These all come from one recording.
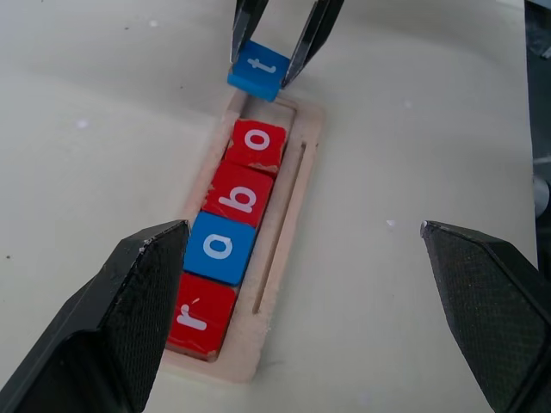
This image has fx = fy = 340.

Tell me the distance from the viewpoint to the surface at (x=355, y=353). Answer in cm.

16.7cm

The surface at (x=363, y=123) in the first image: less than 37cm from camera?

Yes

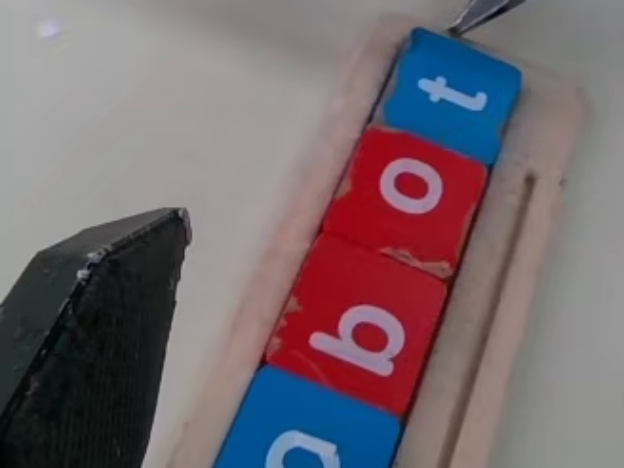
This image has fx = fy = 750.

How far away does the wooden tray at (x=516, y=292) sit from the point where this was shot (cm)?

17.6cm

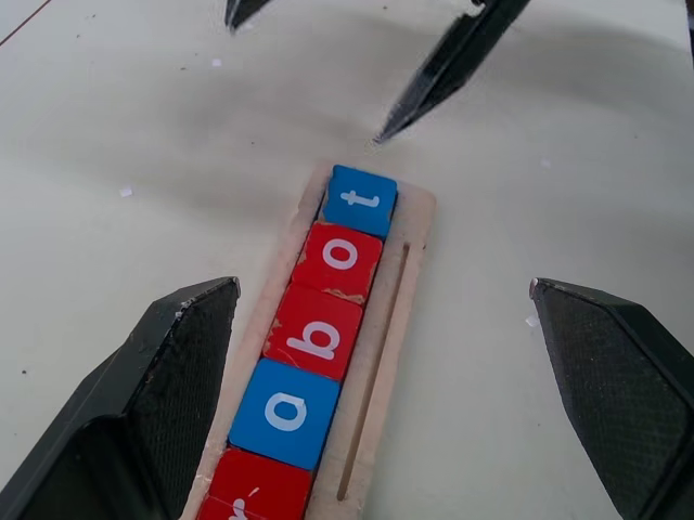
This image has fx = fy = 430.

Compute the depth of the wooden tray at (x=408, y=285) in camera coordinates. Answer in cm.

18.8cm

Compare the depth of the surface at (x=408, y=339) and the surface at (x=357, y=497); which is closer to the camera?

The surface at (x=357, y=497)

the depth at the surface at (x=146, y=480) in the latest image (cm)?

6.3cm

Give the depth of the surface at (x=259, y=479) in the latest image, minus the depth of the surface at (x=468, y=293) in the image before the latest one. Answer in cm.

-3.2cm

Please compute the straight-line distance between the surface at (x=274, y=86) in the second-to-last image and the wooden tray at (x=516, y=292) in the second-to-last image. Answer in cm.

7.9cm

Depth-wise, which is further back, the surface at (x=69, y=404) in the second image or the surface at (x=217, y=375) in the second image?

The surface at (x=217, y=375) in the second image

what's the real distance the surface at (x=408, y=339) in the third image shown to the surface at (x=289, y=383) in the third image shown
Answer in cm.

5.3cm

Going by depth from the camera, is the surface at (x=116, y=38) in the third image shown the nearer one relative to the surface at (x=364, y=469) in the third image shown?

No

